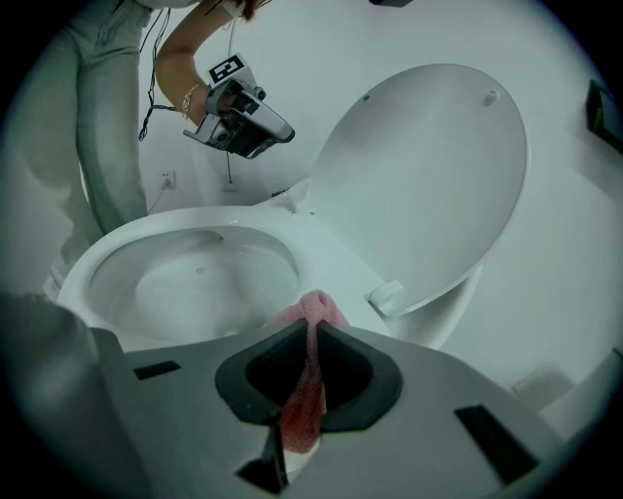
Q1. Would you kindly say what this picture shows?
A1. It shows a gripper with a pinkish cloth in front of an open white toilet, while a person holding a second gripper-like device stands on the left.

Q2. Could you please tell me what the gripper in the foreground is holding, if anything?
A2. It is holding a pinkish-red cloth.

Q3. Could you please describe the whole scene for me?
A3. A white toilet with its lid raised stands in a white-walled room, seen through a wide-angle camera. In the foreground, a grey and black gripper holds a pinkish-red cloth. On the left, a person in light-coloured trousers is holding another grey gripper-like device with a black and white marker on it.

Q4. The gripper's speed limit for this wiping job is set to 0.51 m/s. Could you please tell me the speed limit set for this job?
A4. 0.51 m/s

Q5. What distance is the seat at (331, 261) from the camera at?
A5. Around 19.9 centimeters

